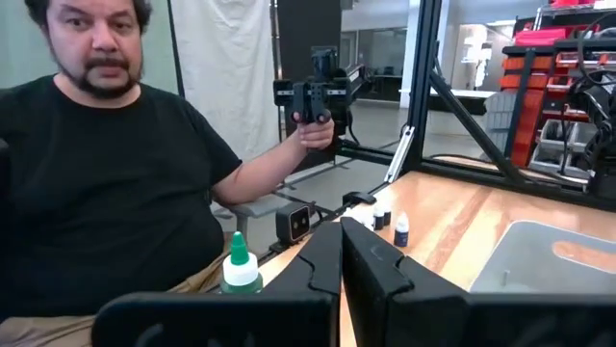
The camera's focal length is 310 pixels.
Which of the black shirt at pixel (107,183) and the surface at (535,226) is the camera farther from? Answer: the black shirt at pixel (107,183)
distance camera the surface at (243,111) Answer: about 2399 millimeters
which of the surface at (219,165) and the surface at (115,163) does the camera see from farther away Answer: the surface at (219,165)
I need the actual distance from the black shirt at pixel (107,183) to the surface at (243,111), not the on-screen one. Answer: about 1890 millimeters
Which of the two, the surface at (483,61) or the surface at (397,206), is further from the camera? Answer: the surface at (483,61)
